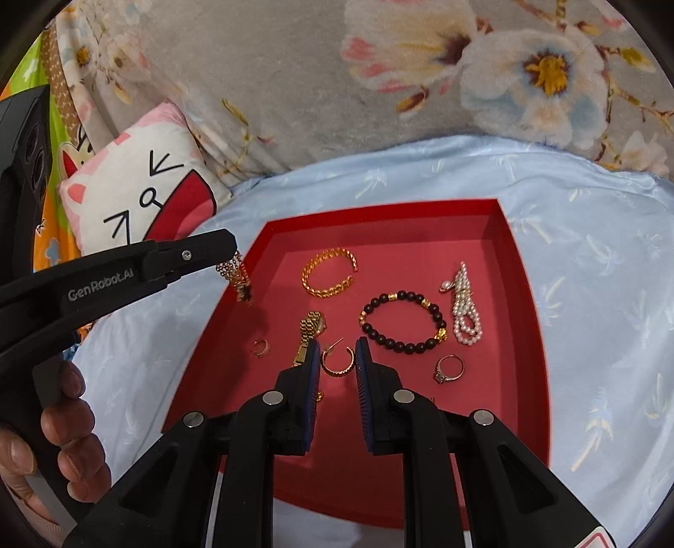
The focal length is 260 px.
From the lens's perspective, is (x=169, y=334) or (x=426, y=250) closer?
(x=426, y=250)

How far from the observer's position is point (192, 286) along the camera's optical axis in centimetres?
33.8

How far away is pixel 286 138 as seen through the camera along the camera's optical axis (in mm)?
393

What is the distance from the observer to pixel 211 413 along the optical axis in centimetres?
18.8

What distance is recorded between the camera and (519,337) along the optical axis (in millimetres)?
147

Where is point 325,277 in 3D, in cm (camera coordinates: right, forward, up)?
(-1.3, 26.2, 0.6)

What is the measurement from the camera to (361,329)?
21.2cm

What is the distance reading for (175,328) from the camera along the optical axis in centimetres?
28.9

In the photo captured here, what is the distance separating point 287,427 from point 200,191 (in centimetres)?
48.4

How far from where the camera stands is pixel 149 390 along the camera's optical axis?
22.8cm

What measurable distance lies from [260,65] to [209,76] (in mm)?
106

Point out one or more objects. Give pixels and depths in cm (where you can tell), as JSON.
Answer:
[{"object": "dark bead bracelet", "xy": [402, 314]}, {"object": "gold watch band", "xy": [310, 331]}, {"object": "gold chain", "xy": [238, 278]}, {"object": "cat-face pillow", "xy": [139, 194], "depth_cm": 35.4}, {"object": "red tray", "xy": [522, 270], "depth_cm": 14.5}, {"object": "gold hoop earring", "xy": [337, 358]}]

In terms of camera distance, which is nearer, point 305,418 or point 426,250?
point 305,418

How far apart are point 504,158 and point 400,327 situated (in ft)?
0.813

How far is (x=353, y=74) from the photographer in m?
0.265

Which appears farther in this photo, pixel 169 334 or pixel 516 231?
pixel 169 334

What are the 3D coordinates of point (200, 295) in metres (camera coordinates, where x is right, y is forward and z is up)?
(-0.186, 0.317, -0.016)

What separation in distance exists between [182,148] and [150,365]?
1.348 ft
